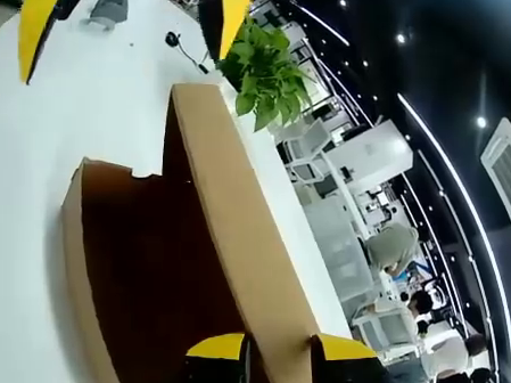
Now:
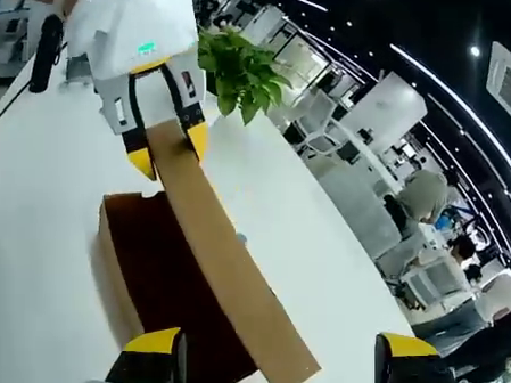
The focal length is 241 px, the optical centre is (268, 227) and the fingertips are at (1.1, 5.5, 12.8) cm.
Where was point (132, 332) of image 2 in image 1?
[81, 335]
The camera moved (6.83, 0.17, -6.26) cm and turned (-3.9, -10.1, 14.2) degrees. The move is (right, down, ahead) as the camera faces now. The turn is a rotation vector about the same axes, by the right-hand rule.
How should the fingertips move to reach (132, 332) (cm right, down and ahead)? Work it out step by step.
In image 1: (81, 335)
Lens distortion: too large to triangulate
Estimated depth ≈ 26.0 cm
Right of the camera ≈ -18.1 cm
Down from the camera ≈ 13.9 cm
From the fingertips = (right, down, depth) - fingertips = (-18.1, 13.9, 26.0) - (1.1, 5.5, 12.8) = (-19.2, 8.4, 13.2) cm
Would closing now pinch that exact spot? no
